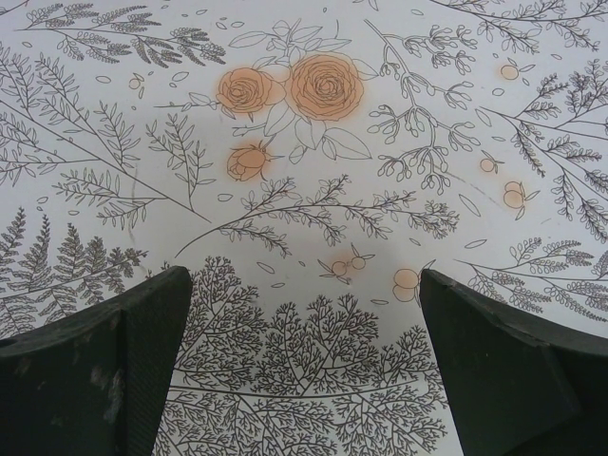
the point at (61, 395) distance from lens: 7.4 cm
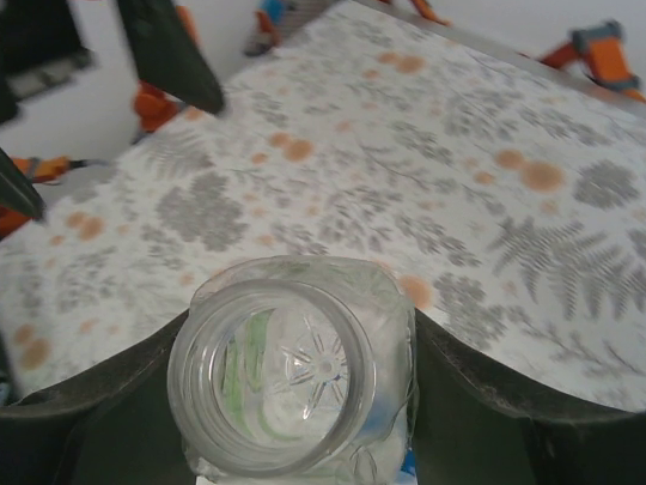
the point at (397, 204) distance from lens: 53.1 cm
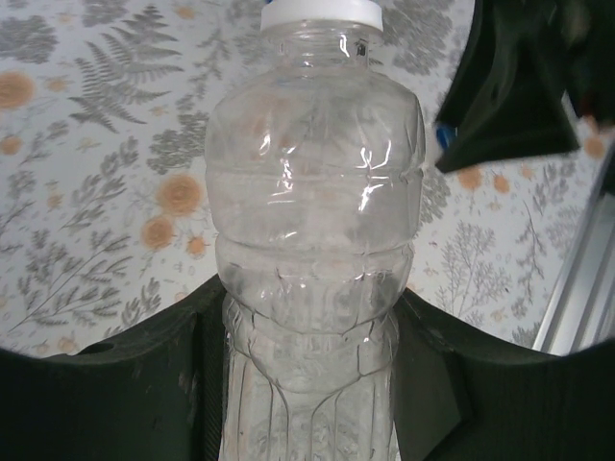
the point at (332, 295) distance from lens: 9.7 cm
